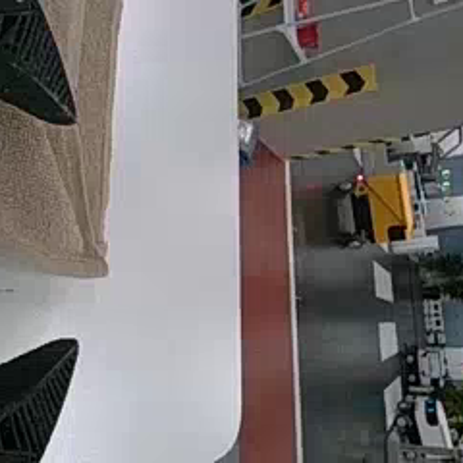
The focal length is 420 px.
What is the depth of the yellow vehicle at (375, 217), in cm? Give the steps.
Actual size ≈ 70.6 cm
Edge pixels: (372, 177), (378, 242)
Size in pixels = √((378 - 372)² + (242 - 177)²) = 65 px
Distance from the camera = focal length · actual size / size in pixels = 420 · 70.6 / 65 = 456.2 cm
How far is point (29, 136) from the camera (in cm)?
21.6
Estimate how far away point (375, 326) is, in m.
5.916
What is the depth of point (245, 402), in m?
2.252
